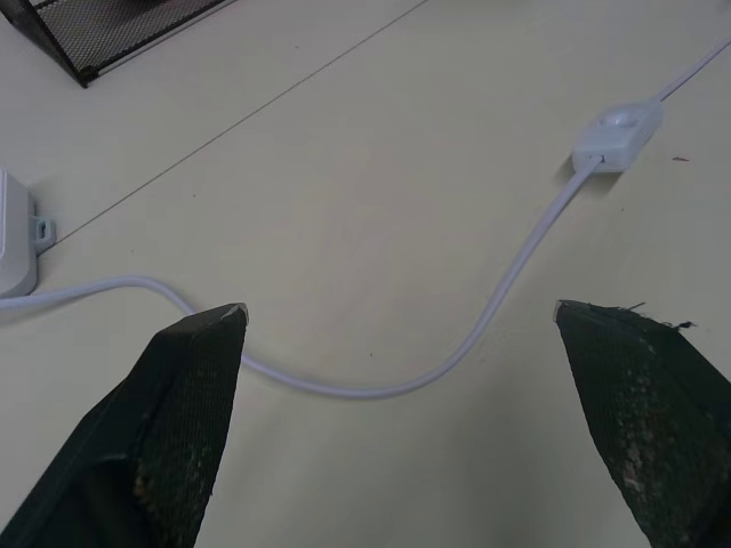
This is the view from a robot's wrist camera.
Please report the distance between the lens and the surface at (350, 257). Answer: Depth: 8.7in.
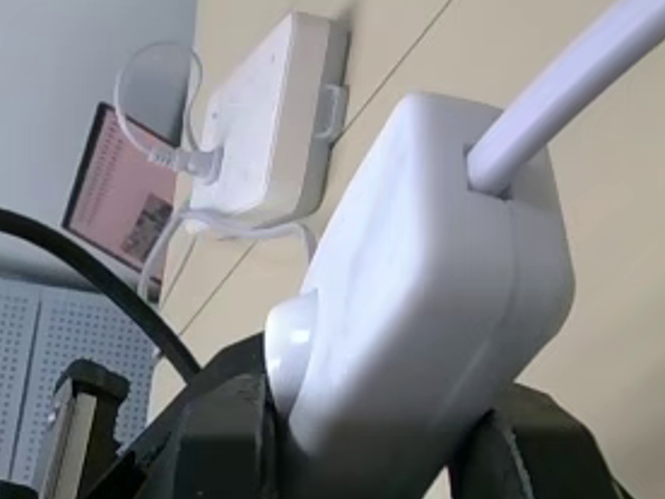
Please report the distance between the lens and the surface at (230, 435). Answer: Depth: 2.9in.
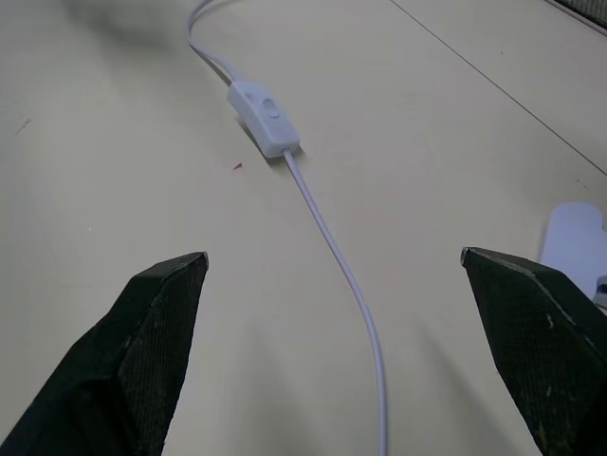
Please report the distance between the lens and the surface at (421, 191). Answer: Depth: 9.3in.
